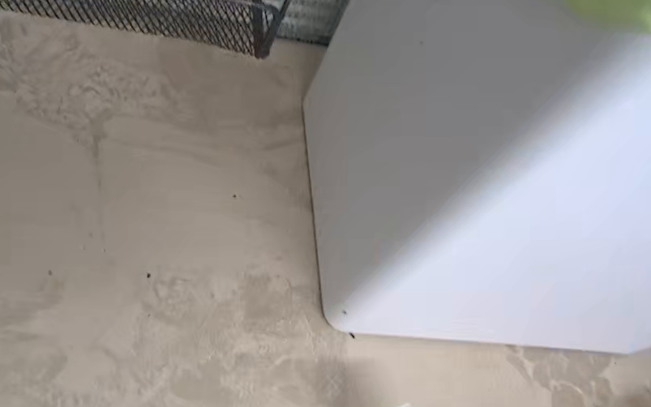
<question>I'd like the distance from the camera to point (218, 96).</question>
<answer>43.8 centimeters</answer>
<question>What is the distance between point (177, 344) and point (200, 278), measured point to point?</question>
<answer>4.4 centimeters</answer>
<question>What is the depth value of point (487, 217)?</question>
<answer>24.8 centimeters</answer>
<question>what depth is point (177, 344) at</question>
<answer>33.0 centimeters</answer>
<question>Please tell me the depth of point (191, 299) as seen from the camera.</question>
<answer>34.7 centimeters</answer>
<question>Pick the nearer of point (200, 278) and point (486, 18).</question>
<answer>point (486, 18)</answer>
